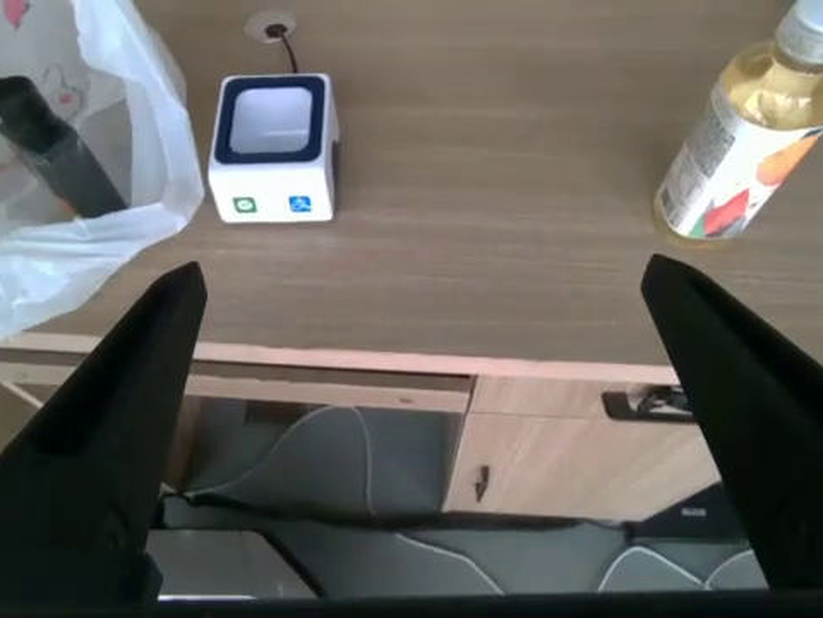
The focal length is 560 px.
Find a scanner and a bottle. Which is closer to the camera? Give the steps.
Scanner: pixel (273, 146), depth ≈ 44.3 cm
Bottle: pixel (750, 127), depth ≈ 35.1 cm
Comparison: 35.1 < 44.3
Closer: bottle
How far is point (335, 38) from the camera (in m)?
0.614
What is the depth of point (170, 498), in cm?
104.6
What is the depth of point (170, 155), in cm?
45.0
